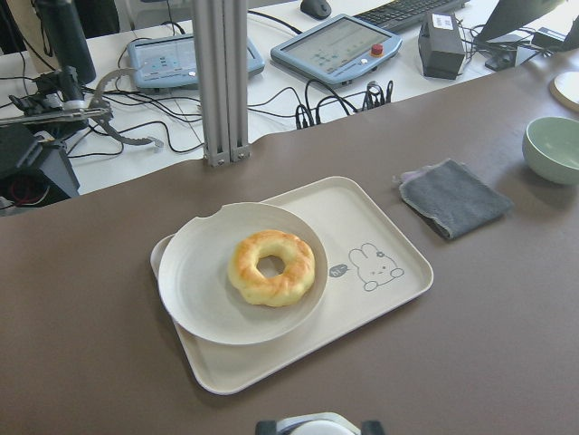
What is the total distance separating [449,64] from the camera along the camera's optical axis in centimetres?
103.0

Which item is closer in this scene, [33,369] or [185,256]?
[33,369]

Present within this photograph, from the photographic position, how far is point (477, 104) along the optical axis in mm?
794

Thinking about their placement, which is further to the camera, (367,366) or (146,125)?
(146,125)

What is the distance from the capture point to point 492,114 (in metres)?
0.774

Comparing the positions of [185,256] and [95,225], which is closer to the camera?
[185,256]

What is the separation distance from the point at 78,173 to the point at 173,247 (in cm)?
38.0

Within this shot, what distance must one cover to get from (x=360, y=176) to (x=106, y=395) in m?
0.444

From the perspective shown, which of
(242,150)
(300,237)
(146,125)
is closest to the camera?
(300,237)

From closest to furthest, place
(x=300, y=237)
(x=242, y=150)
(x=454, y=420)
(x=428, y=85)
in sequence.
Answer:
(x=454, y=420) < (x=300, y=237) < (x=242, y=150) < (x=428, y=85)

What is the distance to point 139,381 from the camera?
43.0 centimetres

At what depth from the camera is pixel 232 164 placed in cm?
64.9

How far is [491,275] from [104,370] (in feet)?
1.540

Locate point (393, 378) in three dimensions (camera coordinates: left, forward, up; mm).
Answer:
(-110, 445, -167)

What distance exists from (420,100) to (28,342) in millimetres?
723

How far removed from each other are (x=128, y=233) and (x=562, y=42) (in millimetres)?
1191

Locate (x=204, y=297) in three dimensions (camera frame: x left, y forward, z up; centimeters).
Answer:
(9.9, 49.1, -9.1)

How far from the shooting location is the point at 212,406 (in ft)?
1.370

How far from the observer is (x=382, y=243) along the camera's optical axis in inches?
22.11

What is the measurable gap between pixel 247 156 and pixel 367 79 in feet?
1.690

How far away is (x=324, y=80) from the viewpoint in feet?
3.213

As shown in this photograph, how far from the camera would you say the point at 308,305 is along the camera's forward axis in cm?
47.9

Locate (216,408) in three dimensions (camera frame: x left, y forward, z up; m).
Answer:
(0.072, 0.416, -0.186)
